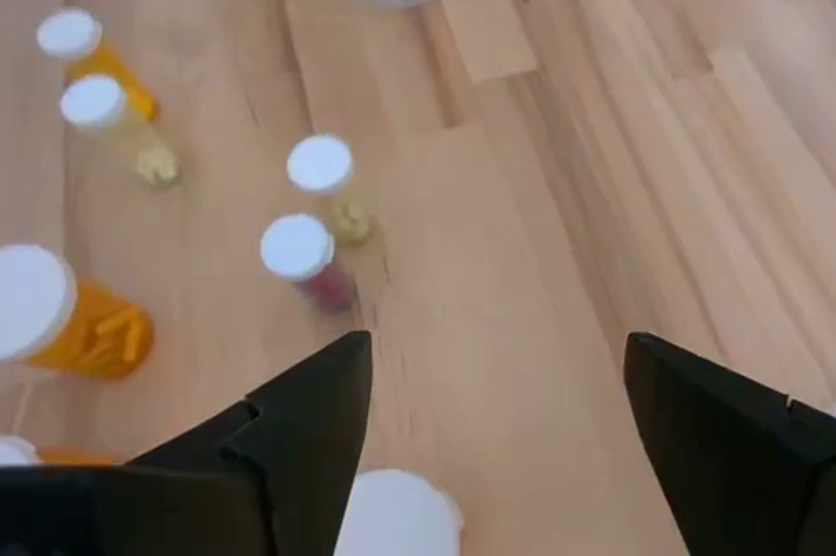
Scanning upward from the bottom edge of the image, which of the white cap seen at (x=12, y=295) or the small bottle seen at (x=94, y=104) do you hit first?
The white cap

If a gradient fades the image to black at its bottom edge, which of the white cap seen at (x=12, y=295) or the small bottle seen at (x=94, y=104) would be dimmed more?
The white cap

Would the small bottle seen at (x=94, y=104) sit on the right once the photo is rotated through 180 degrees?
Yes

